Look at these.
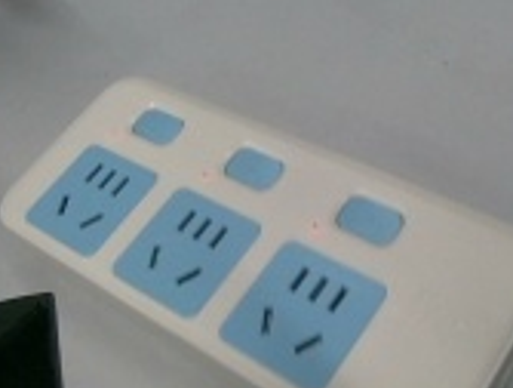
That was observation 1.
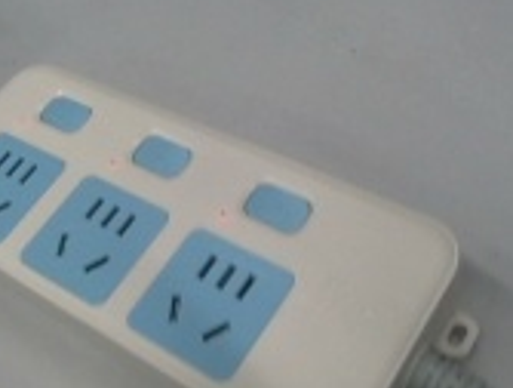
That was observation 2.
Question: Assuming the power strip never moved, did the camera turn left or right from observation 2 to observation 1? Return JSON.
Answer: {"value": "left"}

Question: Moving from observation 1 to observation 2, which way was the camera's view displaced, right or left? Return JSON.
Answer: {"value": "right"}

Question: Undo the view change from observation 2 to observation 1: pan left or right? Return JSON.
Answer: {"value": "right"}

